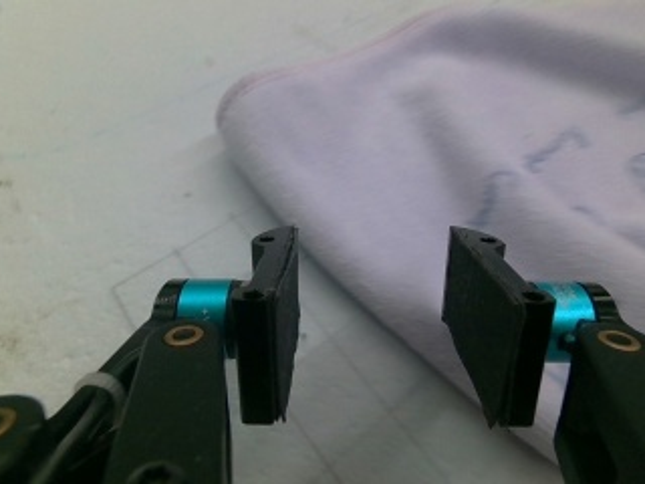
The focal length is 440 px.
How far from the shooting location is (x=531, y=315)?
0.068 metres

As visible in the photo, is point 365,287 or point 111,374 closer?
point 111,374

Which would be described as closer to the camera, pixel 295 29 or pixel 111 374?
pixel 111 374

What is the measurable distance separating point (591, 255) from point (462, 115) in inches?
2.70

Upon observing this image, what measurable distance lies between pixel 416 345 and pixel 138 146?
110 millimetres

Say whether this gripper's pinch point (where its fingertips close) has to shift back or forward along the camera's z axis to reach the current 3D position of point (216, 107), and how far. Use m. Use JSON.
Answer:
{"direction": "forward", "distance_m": 0.045}

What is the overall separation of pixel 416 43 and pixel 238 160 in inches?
3.68

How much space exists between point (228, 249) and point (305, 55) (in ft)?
0.315

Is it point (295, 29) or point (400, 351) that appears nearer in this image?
point (400, 351)

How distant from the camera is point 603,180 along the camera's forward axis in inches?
5.96

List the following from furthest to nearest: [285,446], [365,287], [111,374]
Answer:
[365,287] → [285,446] → [111,374]

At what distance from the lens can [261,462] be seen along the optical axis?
99 mm

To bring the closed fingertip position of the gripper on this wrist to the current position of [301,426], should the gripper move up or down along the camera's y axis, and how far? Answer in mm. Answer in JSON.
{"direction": "down", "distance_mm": 38}

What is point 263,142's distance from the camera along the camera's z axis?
0.133 meters

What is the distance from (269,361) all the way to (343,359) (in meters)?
0.044

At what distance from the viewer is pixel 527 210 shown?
128 millimetres

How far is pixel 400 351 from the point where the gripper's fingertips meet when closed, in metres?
0.024

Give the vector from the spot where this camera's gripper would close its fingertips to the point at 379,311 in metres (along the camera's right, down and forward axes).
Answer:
(0.003, 0.013, 0.007)

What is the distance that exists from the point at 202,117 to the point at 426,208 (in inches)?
3.36

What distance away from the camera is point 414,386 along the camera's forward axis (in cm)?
11.0

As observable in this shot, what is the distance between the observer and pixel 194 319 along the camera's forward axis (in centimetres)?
7.4

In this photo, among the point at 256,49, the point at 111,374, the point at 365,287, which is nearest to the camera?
the point at 111,374

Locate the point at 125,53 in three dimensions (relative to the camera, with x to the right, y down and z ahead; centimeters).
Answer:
(-7.8, -7.5, 17.3)

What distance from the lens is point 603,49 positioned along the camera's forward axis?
18.0cm

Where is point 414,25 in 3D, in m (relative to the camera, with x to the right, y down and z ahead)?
(0.038, -0.091, 0.181)

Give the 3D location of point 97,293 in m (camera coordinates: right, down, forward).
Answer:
(-0.061, 0.014, 0.118)

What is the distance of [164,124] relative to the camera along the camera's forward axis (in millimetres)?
154
